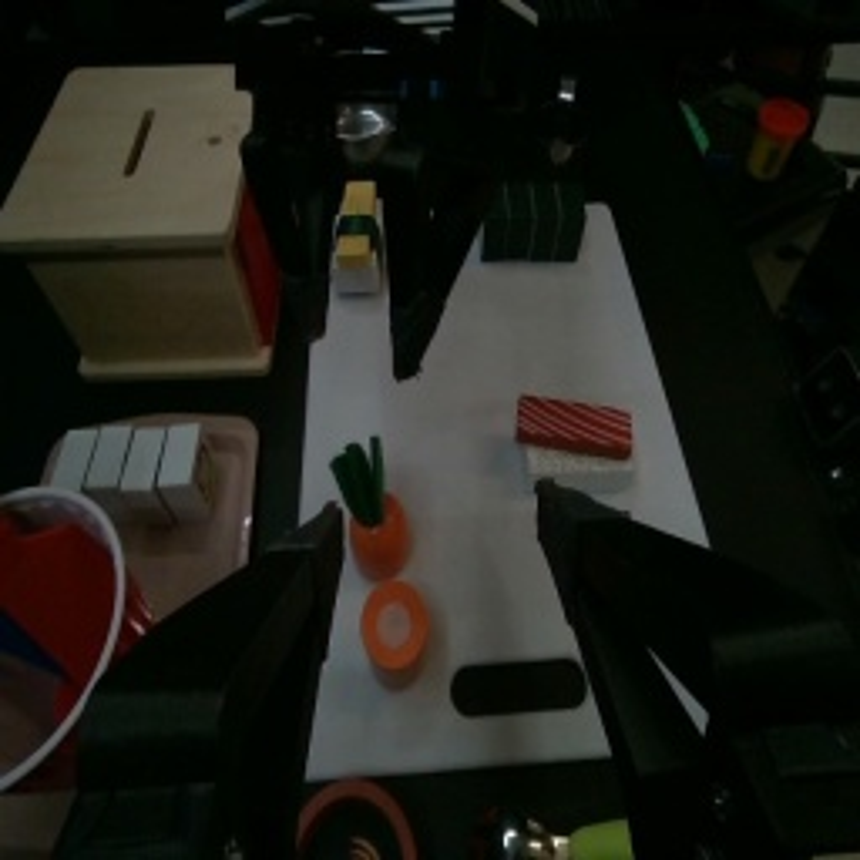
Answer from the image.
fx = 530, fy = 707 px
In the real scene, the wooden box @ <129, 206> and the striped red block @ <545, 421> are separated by 290 mm, point to point.
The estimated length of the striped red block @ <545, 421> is 71 mm.
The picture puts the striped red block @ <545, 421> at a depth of 349 mm.
